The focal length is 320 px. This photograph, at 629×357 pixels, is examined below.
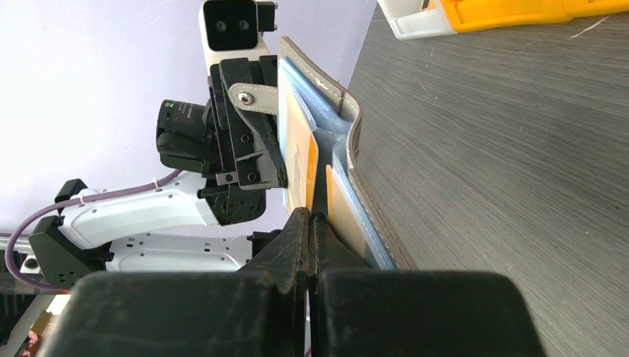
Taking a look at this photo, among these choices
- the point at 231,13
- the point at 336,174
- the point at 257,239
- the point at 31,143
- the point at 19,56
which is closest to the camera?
the point at 336,174

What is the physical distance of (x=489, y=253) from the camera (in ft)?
0.892

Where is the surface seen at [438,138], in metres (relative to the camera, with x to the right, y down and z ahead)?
(0.140, -0.045, 0.363)

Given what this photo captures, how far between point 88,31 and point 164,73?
5.50 inches

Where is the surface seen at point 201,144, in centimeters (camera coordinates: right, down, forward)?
(-11.3, -3.4, 32.2)

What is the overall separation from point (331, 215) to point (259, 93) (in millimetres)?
118

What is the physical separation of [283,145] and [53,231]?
13.71 inches

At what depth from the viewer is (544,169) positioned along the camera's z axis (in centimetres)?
24.1

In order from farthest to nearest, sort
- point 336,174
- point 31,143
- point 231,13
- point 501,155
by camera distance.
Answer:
point 31,143, point 501,155, point 231,13, point 336,174

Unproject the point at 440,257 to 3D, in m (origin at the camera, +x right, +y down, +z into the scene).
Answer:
(0.128, 0.080, 0.326)

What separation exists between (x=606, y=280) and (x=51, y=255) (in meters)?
0.528

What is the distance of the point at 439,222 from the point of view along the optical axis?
33.7 centimetres

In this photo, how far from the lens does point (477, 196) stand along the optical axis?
29.6cm

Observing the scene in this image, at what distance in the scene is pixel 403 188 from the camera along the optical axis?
1.335ft

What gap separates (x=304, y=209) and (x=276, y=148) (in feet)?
0.223

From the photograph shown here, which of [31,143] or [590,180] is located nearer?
[590,180]

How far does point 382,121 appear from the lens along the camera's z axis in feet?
1.616

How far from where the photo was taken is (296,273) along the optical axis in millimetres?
75

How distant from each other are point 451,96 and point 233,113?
0.794 ft

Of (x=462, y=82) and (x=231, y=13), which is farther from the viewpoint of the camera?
(x=462, y=82)

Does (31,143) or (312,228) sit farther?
(31,143)

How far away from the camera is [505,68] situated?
0.292m

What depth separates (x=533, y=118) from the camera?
10.11 inches
